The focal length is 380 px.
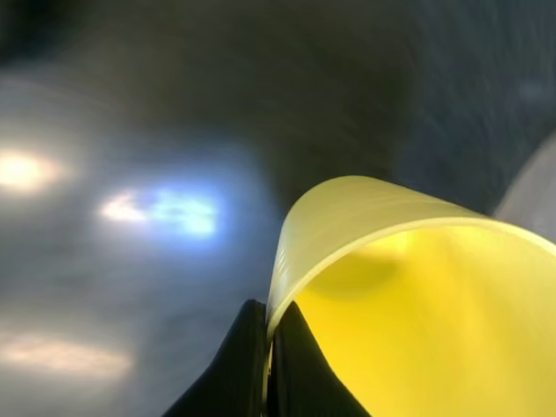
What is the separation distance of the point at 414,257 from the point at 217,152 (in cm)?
9.5

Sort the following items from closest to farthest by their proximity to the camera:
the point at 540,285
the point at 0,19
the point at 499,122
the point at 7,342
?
1. the point at 540,285
2. the point at 0,19
3. the point at 7,342
4. the point at 499,122

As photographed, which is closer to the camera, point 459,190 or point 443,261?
point 443,261

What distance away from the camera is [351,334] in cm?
14.3

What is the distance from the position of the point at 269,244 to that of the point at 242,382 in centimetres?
12.6

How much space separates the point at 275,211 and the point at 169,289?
0.066 meters

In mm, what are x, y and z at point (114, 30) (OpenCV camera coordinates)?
(-65, -70, 143)

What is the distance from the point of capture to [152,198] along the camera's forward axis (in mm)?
168

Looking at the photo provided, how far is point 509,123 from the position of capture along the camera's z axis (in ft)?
0.650

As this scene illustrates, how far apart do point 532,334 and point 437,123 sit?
113 millimetres

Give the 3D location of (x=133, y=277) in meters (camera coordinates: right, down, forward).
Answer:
(-0.071, 0.034, 0.178)

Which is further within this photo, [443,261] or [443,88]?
[443,88]

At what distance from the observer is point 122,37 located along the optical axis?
144mm

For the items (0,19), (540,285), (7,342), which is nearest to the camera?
(540,285)

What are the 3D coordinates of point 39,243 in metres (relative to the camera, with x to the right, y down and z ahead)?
(-0.108, 0.016, 0.162)

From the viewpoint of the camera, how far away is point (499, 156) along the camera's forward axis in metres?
0.203

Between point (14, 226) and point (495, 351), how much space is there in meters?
0.188

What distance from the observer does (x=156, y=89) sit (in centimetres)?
15.4

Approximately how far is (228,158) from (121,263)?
7.2cm

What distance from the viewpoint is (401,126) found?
18.6 centimetres

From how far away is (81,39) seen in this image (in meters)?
0.141

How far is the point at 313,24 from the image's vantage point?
16.0cm

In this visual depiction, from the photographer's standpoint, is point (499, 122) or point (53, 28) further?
point (499, 122)
